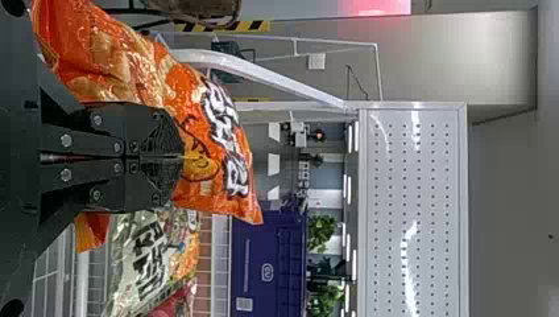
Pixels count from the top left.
| Distance (the point at (264, 28), the point at (500, 194)) (meters) | 2.33 |
| Distance (the point at (393, 71), the point at (310, 29)) (meters) | 0.71 |
| Distance (the point at (321, 70), the point at (481, 241)) (meters) | 2.09 |
| depth to the point at (264, 28) (meters) | 2.21 |
| distance camera to the point at (500, 194) (meters) | 2.31 |
| closer one (the point at (393, 71), the point at (481, 241)) | point at (393, 71) |
| the point at (455, 16) depth (meters) | 2.05 |
| camera-to-point at (321, 70) distance (meters) | 2.17 |
